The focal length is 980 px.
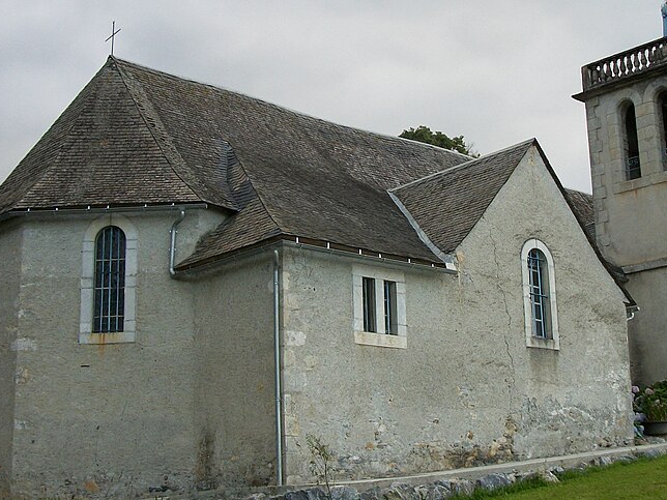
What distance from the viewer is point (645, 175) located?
2734cm

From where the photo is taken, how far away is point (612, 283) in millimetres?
22987

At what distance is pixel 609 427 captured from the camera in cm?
2187

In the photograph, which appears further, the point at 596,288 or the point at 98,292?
the point at 596,288

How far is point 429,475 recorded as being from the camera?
52.7 ft

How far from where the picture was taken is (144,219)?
18889 millimetres

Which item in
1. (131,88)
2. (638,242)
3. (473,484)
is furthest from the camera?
(638,242)

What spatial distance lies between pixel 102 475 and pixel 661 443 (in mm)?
11945

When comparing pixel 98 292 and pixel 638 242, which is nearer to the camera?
pixel 98 292

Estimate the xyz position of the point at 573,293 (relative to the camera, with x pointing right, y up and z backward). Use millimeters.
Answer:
(5425, -985, -21876)

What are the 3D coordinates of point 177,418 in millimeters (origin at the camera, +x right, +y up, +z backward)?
(-2813, -3059, -17982)

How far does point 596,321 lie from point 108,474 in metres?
11.3

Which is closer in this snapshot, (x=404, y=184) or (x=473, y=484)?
(x=473, y=484)

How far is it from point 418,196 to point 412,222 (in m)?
1.20

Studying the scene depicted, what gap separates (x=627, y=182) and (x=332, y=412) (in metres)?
14.7

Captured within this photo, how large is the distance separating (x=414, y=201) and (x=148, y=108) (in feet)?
20.3

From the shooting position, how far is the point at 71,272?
734 inches

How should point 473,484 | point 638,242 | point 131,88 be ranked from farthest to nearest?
point 638,242
point 131,88
point 473,484

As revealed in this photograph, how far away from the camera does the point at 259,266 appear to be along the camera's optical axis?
1726 centimetres

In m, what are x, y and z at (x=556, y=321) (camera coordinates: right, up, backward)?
(4.91, -1.57, -21.29)

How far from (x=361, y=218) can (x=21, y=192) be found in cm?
667

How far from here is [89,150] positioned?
19965 millimetres

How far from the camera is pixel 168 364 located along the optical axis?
59.7ft
